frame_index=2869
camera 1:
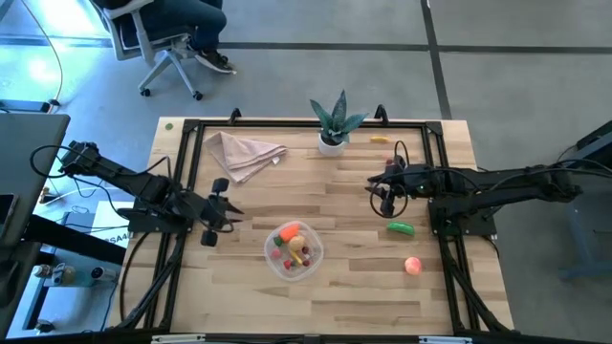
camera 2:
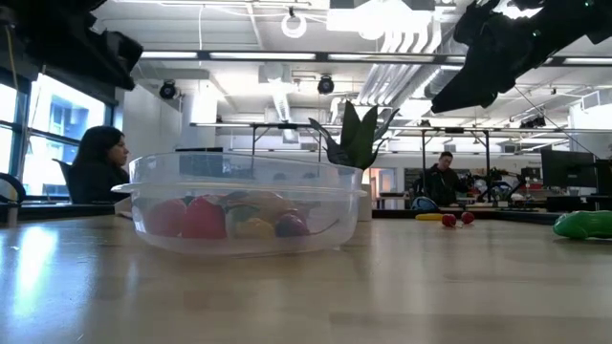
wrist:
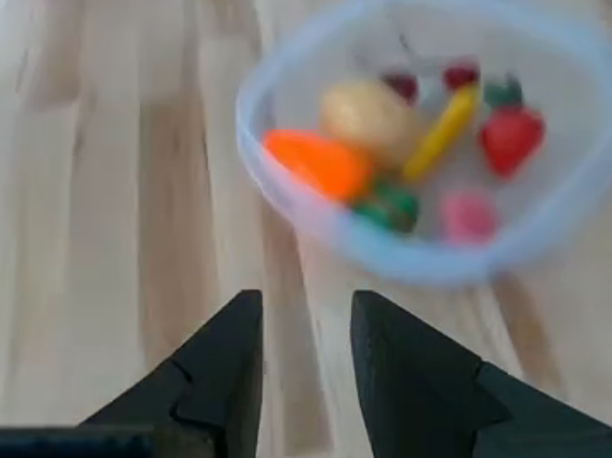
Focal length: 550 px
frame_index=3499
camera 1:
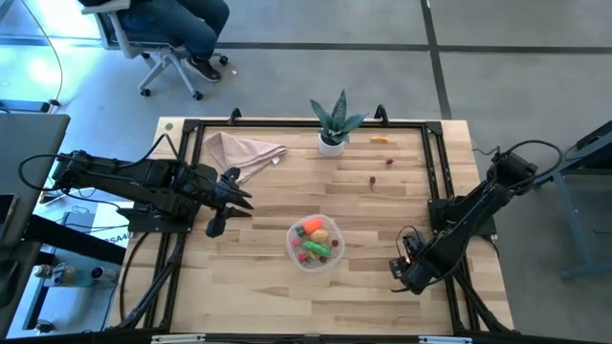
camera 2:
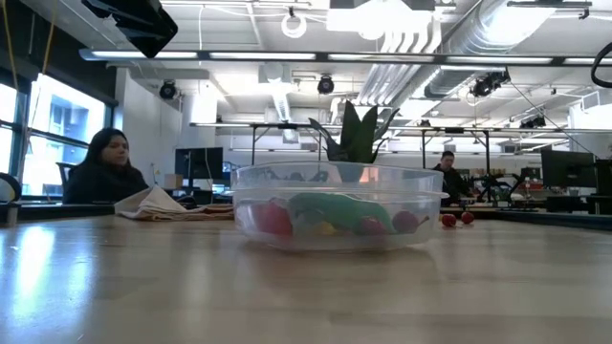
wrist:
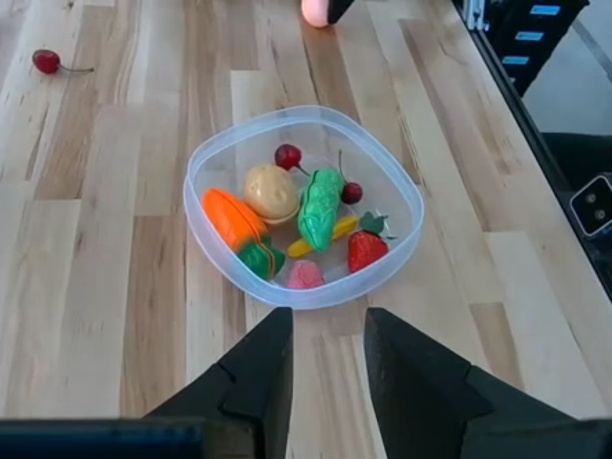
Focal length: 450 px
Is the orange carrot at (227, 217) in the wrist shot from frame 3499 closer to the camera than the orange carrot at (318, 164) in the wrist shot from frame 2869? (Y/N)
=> N
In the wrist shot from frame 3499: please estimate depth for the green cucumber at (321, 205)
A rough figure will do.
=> 14 inches
